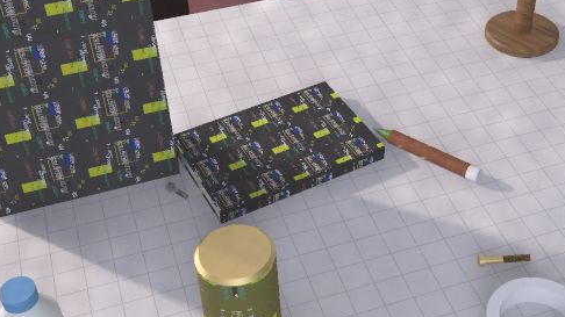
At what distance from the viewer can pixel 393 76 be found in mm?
1173

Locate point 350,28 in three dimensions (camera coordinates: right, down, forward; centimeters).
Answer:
(9.8, -18.7, 126.0)

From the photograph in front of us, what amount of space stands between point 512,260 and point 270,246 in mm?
275

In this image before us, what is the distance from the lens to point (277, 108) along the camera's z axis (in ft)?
3.615

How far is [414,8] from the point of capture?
1.290m

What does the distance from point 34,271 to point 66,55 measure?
0.232 metres

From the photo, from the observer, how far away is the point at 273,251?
2.666ft

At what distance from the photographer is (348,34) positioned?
1.249 m

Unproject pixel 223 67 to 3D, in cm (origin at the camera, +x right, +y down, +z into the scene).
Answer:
(-7.9, -12.3, 120.4)

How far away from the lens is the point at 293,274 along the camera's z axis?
930 millimetres

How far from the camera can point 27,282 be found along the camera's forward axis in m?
0.776

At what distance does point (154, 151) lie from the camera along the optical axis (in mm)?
1019

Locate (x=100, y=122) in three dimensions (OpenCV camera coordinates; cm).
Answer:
(-19.6, -3.9, 97.0)

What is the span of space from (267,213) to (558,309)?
0.331m

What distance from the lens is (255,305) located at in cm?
81.3
